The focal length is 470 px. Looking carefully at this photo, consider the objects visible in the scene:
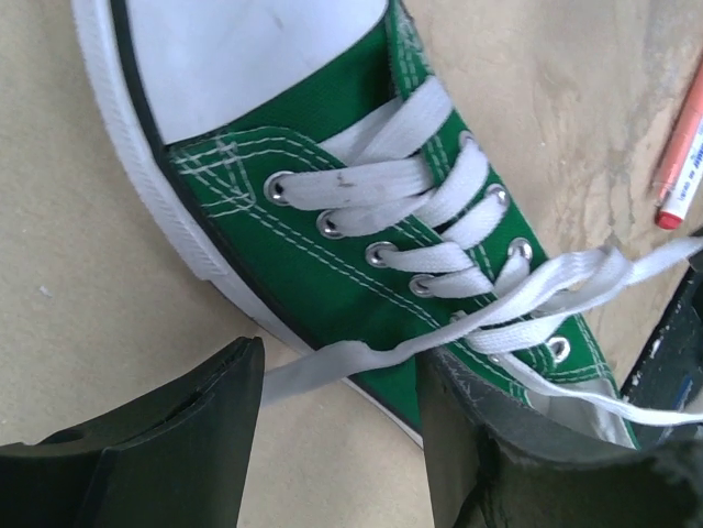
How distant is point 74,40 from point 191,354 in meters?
0.094

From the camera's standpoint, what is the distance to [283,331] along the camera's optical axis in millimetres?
145

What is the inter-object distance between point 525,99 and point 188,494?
0.200m

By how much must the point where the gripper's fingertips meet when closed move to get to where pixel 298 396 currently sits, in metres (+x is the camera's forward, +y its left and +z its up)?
(0.027, 0.016, -0.023)

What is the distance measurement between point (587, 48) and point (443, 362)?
189mm

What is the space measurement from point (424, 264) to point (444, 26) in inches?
4.09

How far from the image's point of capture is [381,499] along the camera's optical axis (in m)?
0.208

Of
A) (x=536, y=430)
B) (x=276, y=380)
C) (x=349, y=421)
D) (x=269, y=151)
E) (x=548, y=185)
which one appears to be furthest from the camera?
(x=548, y=185)

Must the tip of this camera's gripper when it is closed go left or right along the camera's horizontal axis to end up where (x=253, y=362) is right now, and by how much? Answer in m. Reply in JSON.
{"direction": "left", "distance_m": 0.023}

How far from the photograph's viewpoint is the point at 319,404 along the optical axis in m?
0.181

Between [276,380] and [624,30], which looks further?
[624,30]

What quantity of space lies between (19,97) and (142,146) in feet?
0.127

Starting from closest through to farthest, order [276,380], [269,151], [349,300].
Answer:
[269,151] < [349,300] < [276,380]

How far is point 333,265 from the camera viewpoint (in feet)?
0.438

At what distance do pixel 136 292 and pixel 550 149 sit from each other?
18.9cm

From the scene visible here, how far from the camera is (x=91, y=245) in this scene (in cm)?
13.2

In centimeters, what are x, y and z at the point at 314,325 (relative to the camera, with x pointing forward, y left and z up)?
(14.1, 1.1, -1.8)

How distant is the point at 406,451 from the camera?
21.0cm

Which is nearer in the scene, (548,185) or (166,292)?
(166,292)

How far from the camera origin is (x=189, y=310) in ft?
0.490

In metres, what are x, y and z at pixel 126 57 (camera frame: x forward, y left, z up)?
(0.102, 0.048, 0.044)

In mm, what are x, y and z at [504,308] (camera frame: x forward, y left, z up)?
(131, -43, -12)

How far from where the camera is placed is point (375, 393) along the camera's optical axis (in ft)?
0.517

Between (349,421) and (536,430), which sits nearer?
(536,430)

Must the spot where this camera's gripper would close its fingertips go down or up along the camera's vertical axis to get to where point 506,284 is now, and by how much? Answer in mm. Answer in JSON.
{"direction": "up", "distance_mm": 21}

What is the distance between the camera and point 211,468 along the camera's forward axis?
0.314ft

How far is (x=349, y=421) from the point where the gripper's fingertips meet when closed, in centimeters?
5.7
